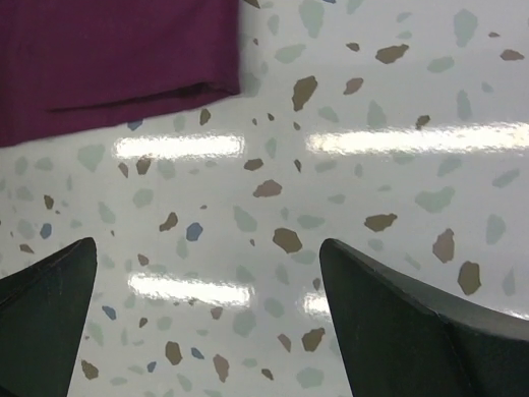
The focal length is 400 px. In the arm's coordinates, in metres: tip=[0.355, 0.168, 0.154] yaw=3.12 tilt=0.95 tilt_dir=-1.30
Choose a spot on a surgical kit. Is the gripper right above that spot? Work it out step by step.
Surgical kit: pixel (52, 32)
Spot straight below the gripper: (286, 229)
Gap right in the picture ≈ -0.182 m
Gap up in the picture ≈ 0.159 m
Picture right, in the arm's axes = (cos(yaw), sin(yaw)) = (cos(3.12), sin(3.12)) = (-1.000, 0.022)
Picture up, in the arm's axes = (-sin(yaw), cos(yaw)) = (-0.022, -1.000)
Move = gap right × picture right + gap up × picture up = -0.182 × (-1.000, 0.022) + 0.159 × (-0.022, -1.000) = (0.179, -0.163) m
New position = tip + move = (0.355, 0.168) + (0.179, -0.163) = (0.534, 0.005) m
Distance to move = √(0.179² + (-0.163)²) = 0.242 m
Lined up (within 0.02 m)? 0.242 ≥ 0.02, so no
